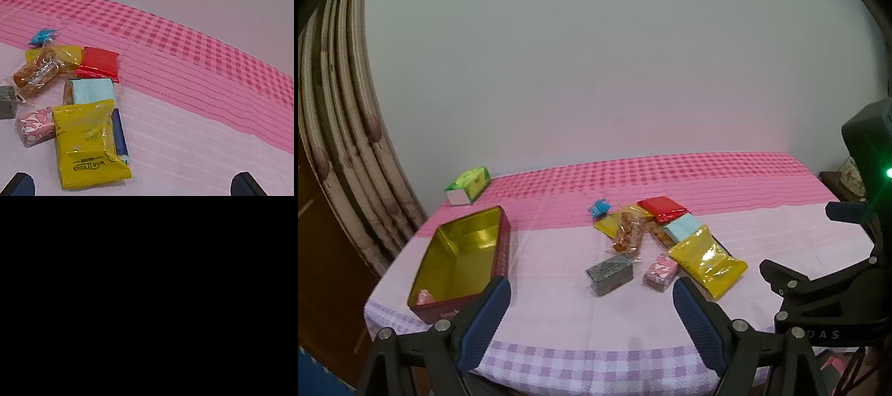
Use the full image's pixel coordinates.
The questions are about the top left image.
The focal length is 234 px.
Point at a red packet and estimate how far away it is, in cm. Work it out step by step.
Position in the image: (98, 63)
Opposite edges: (81, 62), (118, 66)
Apparent size = sqrt((118 - 81)^2 + (66 - 62)^2) = 37 px
True size: about 5.5 cm
Distance = focal length * true size / apparent size = 234 * 5.5 / 37 = 34.8 cm
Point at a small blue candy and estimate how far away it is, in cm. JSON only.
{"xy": [42, 35], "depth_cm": 36.4}
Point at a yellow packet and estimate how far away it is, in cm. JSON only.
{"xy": [86, 149], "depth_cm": 23.4}
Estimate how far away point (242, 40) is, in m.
0.531
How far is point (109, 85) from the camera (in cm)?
29.8
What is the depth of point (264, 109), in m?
0.403
